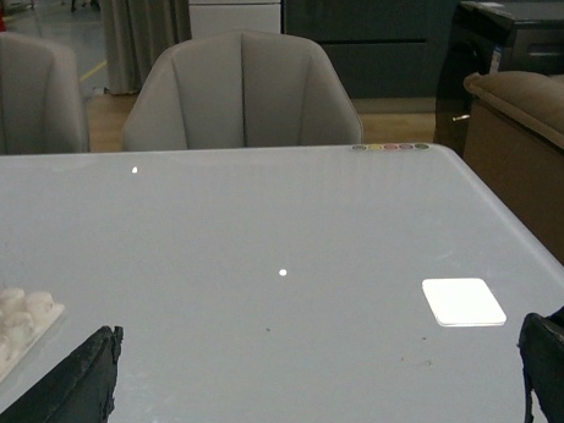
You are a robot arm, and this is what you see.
In this picture, how far from the camera is the spot at (563, 108) (centimetres)? Answer in a sentence.
The camera is 129.9 cm from the spot at (563, 108).
Need the farther of the spot at (16, 62) and the spot at (352, 234) from the camera. Answer in a sentence.
The spot at (16, 62) is the farther one.
The spot at (242, 264) and the spot at (76, 362): which is further from the camera? Answer in a sentence.
The spot at (242, 264) is farther.
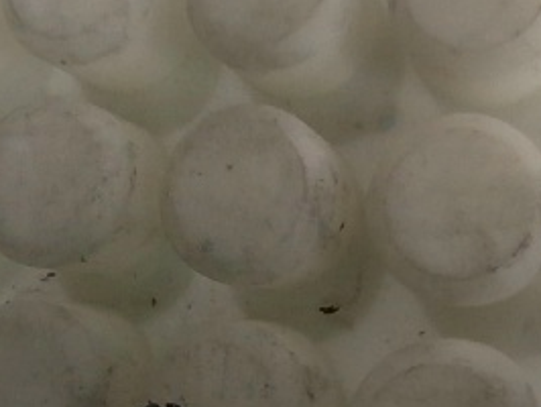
In this picture, how far from the camera is the spot at (470, 76) (centimetres)? Answer in a sentence.
The camera is 12.4 cm from the spot at (470, 76).
Need the farther of the spot at (13, 96) and the spot at (269, 314) from the camera. Answer in a sentence.
The spot at (13, 96) is the farther one.
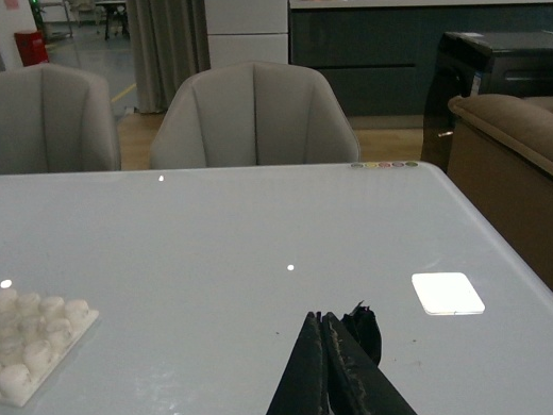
In this picture, how far from the camera is the spot at (359, 244) (centimetres)? Answer in a sentence.
The camera is 63.3 cm from the spot at (359, 244).
Need the farther of the spot at (296, 274) and the spot at (507, 401) from the camera. Answer in a sentence.
The spot at (296, 274) is the farther one.
